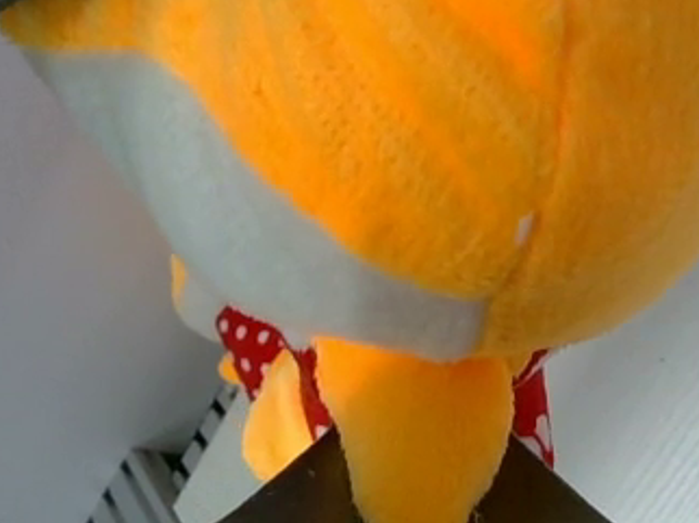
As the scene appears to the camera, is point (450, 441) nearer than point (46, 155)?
Yes

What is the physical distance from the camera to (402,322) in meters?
0.076

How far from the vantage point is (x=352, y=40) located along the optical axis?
6.7cm

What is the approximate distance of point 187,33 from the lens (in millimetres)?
79

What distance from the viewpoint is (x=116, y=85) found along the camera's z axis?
9.0cm

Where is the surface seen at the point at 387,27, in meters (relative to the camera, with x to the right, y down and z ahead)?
(0.003, -0.018, 0.065)

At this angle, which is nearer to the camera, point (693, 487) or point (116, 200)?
point (693, 487)

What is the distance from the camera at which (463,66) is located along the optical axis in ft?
0.205

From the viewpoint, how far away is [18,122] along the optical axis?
21.85 inches

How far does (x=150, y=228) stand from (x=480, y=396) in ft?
1.878

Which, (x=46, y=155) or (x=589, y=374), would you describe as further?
(x=46, y=155)

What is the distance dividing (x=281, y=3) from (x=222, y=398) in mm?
634

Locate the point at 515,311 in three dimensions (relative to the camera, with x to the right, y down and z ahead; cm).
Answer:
(1.4, 0.4, 7.3)

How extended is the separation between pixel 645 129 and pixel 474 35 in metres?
0.016

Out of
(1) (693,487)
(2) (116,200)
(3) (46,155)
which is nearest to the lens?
(1) (693,487)

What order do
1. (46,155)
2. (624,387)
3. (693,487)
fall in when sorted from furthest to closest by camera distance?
(46,155) > (624,387) > (693,487)

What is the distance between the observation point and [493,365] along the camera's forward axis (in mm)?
86

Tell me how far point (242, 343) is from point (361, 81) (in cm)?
47.7

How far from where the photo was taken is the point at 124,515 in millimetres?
698

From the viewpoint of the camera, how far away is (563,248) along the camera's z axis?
68 millimetres

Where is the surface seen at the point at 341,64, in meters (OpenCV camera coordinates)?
(0.000, -0.016, 0.068)

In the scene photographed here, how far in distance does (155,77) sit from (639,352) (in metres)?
0.373
